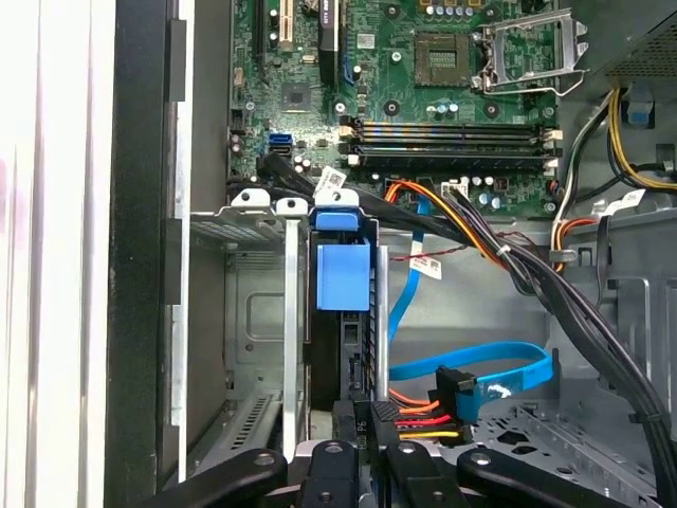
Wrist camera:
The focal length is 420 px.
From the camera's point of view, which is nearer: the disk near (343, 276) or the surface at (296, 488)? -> the surface at (296, 488)
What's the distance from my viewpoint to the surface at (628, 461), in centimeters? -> 23.8 centimeters
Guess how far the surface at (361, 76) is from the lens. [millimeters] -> 313 millimeters
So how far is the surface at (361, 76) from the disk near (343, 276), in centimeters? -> 20.6 centimeters
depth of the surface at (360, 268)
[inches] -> 6.6 inches
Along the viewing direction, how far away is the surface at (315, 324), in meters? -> 0.171 meters
